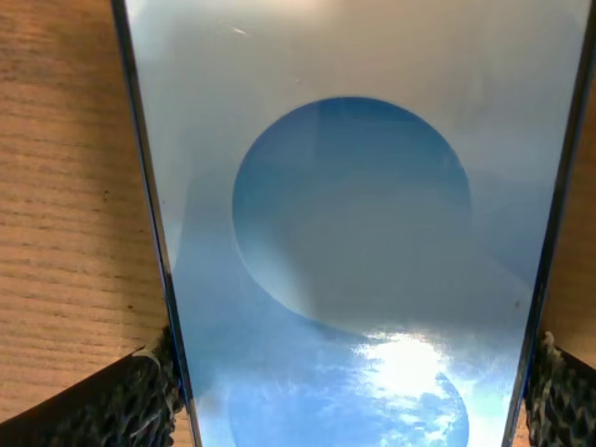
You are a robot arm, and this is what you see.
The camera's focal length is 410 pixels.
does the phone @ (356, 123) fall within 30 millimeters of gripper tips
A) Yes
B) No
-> B)
